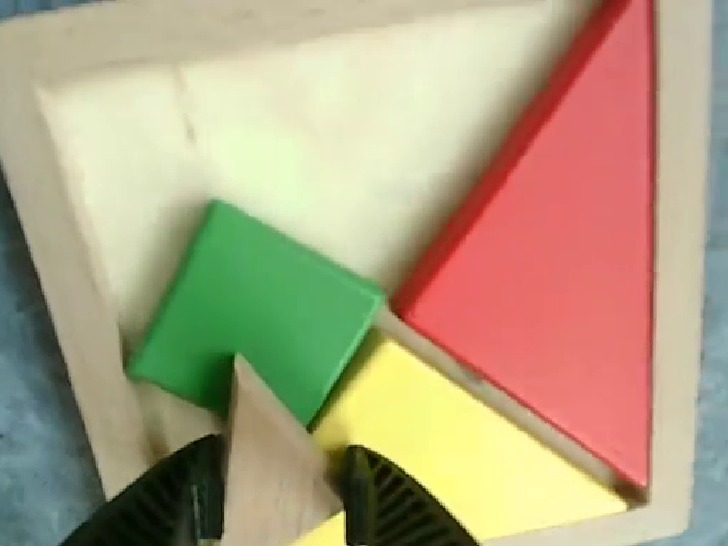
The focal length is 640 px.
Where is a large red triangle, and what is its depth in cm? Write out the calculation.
Position in the image: (546, 271)
Edge pixels: (434, 240), (652, 243)
Size in pixels = √((652 − 434)² + (243 − 240)²) = 218 px
True size ≈ 4.0 cm
Distance from the camera = focal length × true size ÷ size in pixels = 640 × 4.0 ÷ 218 = 11.7 cm
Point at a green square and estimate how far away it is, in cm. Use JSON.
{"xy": [254, 319], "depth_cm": 11.2}
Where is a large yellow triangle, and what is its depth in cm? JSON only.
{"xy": [445, 454], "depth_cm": 12.6}
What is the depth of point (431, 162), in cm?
11.5
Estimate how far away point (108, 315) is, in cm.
11.2
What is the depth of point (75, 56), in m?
0.097
